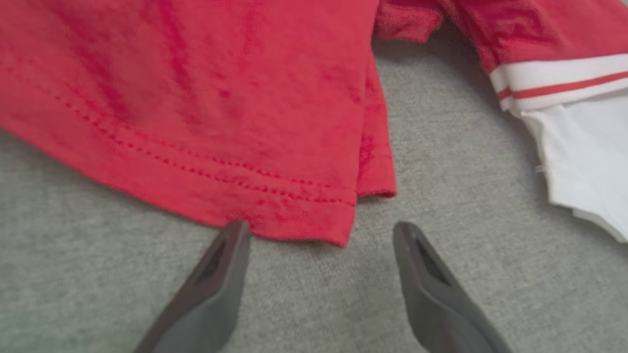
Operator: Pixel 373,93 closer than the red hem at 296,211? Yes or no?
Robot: no
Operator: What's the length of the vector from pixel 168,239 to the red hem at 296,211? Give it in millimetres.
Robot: ~33 mm
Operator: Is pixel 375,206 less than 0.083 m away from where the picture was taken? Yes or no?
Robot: no
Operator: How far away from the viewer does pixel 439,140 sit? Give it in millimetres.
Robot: ~148 mm
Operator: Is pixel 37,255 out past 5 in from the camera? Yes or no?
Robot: no
